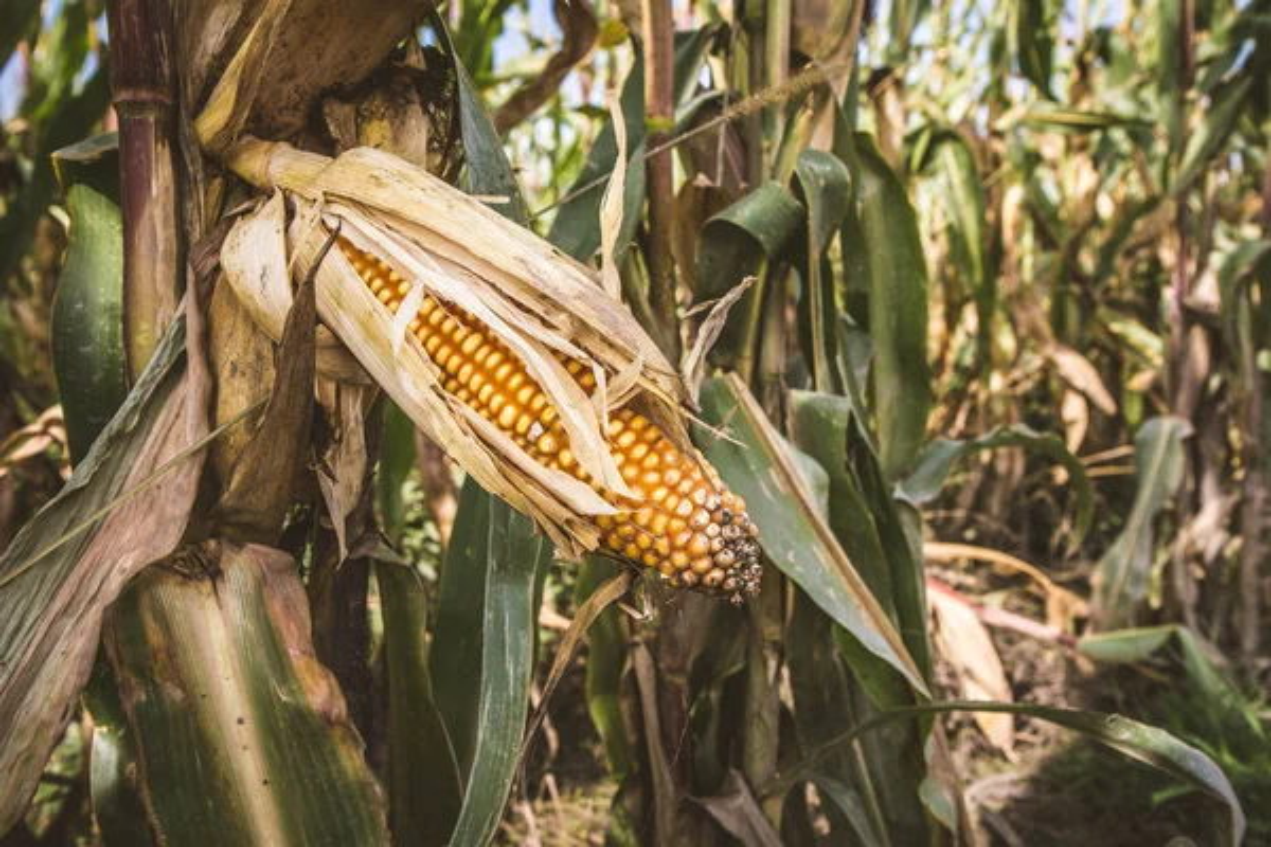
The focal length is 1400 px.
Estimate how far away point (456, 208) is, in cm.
49.1
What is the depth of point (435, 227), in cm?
48.7
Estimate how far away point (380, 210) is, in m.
0.495
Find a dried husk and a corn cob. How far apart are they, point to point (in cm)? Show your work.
Dried husk: pixel (469, 284), depth ≈ 48.3 cm
Corn cob: pixel (645, 458), depth ≈ 46.3 cm
Difference in the image plane ≈ 8.5 cm
Depth difference = 48.3 - 46.3 = 2.0 cm
Straight-line distance = √(difference in the image plane² + depth difference²) = √(8.5² + 2.0²) = 8.7 cm
